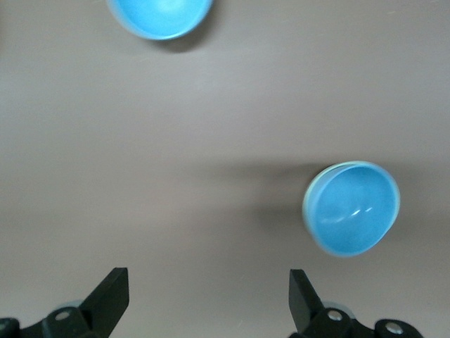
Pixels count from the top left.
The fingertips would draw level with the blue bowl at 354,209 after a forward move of 27 centimetres.
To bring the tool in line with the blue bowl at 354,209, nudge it right.
